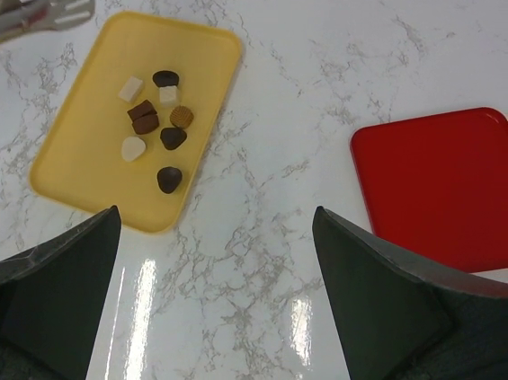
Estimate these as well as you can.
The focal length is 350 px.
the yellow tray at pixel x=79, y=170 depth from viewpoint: 47 cm
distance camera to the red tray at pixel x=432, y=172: 41 cm
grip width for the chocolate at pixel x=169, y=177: 3 cm
